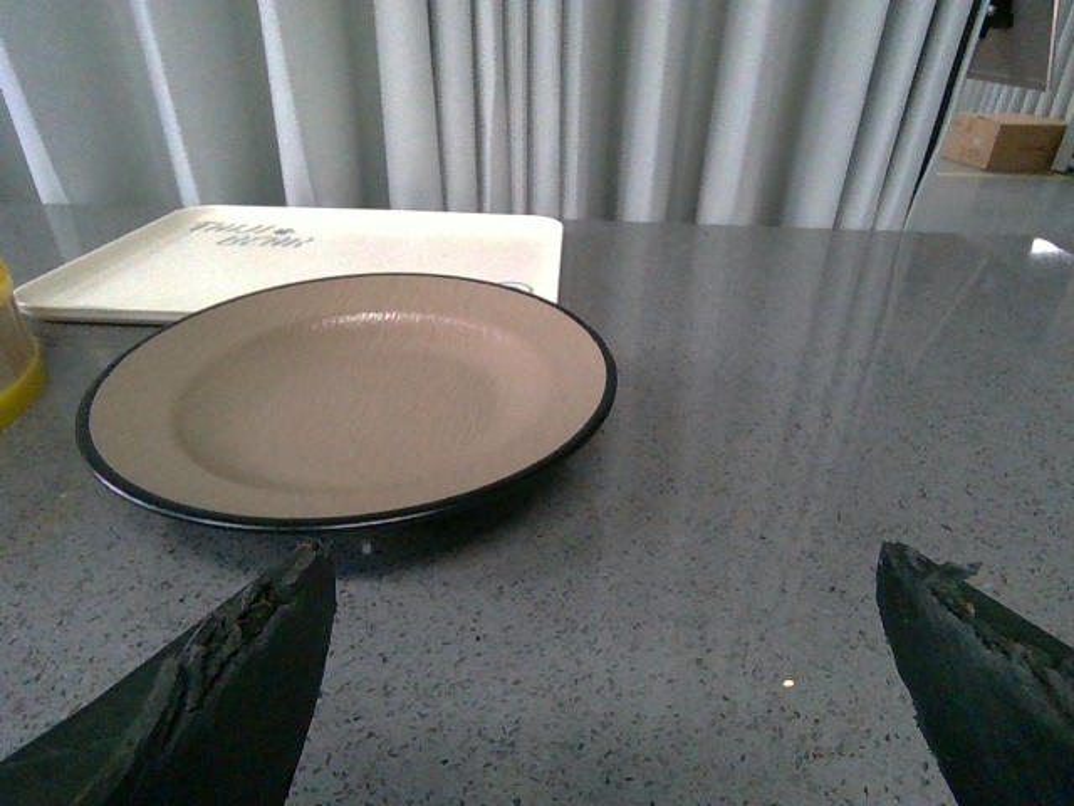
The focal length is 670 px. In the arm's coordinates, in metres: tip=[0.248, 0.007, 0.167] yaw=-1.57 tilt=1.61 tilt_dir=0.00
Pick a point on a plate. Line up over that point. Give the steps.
Plate: at (344, 395)
Where the gripper would land: below the image
Error right in the image ≈ -0.107 m
Error up in the image ≈ 0.226 m
Image right, in the arm's axes = (cos(yaw), sin(yaw)) = (cos(-1.57), sin(-1.57)) = (0.001, -1.000)
Image up, in the arm's axes = (-sin(yaw), cos(yaw)) = (1.000, 0.001)
Move = error right * image right + error up * image up = -0.107 * (0.001, -1.000) + 0.226 * (1.000, 0.001) = (0.226, 0.107) m
Goal = tip + move = (0.248, 0.007) + (0.226, 0.107) = (0.474, 0.114) m
Distance to move = sqrt(0.226^2 + 0.107^2) = 0.250 m
Lined up to begin with (within 0.02 m)? 0.250 >= 0.02, so no
